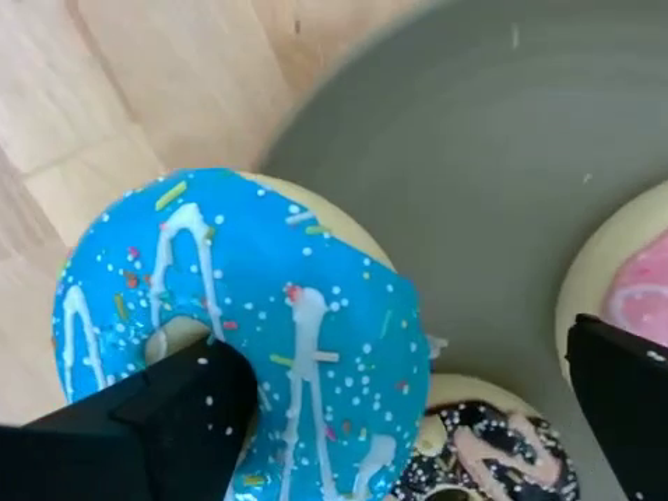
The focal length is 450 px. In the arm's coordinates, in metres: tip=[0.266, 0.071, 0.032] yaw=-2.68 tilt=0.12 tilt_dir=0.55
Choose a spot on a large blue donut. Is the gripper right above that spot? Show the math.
Large blue donut: at (287, 272)
Spot straight below the gripper: (416, 331)
Offset right in the image ≈ -0.022 m
Offset up in the image ≈ 0.027 m
Image right, in the arm's axes = (cos(yaw), sin(yaw)) = (cos(-2.68), sin(-2.68)) = (-0.895, -0.445)
Image up, in the arm's axes = (-sin(yaw), cos(yaw)) = (0.445, -0.895)
Move = offset right · image right + offset up · image up = -0.022 · (-0.895, -0.445) + 0.027 · (0.445, -0.895) = (0.032, -0.014) m
New position = tip + move = (0.266, 0.071) + (0.032, -0.014) = (0.298, 0.057) m
Length of the move = √(0.032² + (-0.014)²) = 0.035 m
Lined up (within 0.02 m)? 0.035 ≥ 0.02, so no
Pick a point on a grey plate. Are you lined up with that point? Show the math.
Grey plate: at (478, 142)
Spot straight below the gripper: (416, 331)
Offset right in the image ≈ 0.013 m
Offset up in the image ≈ 0.042 m
Image right, in the arm's axes = (cos(yaw), sin(yaw)) = (cos(-2.68), sin(-2.68)) = (-0.895, -0.445)
Image up, in the arm's axes = (-sin(yaw), cos(yaw)) = (0.445, -0.895)
Move = offset right · image right + offset up · image up = 0.013 · (-0.895, -0.445) + 0.042 · (0.445, -0.895) = (0.007, -0.043) m
New position = tip + move = (0.266, 0.071) + (0.007, -0.043) = (0.273, 0.028) m
Length of the move = √(0.007² + (-0.043)²) = 0.044 m
Lined up (within 0.02 m)? 0.044 ≥ 0.02, so no
